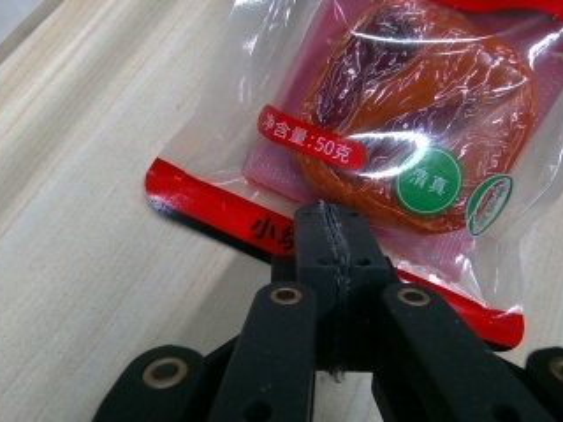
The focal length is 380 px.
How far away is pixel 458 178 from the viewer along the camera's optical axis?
0.098m

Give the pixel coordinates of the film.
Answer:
(421, 116)

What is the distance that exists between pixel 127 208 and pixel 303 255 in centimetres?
6.2

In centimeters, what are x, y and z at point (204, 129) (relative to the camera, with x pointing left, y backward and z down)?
(2.4, -12.3, -2.6)

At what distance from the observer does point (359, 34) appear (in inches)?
4.04

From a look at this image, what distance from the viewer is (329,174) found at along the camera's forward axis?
97 mm

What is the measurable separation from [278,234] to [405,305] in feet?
0.168

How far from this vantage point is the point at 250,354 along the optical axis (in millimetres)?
53

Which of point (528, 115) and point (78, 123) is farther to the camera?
point (78, 123)

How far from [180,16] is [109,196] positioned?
0.069m

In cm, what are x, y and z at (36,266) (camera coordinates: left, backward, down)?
(6.6, -10.4, 1.5)

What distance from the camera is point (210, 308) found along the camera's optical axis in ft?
0.350

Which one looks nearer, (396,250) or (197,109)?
(396,250)

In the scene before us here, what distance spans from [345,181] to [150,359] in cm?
6.1

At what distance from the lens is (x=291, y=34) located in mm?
132

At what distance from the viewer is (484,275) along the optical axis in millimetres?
116

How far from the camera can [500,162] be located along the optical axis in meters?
0.098

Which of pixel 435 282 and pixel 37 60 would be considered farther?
pixel 37 60
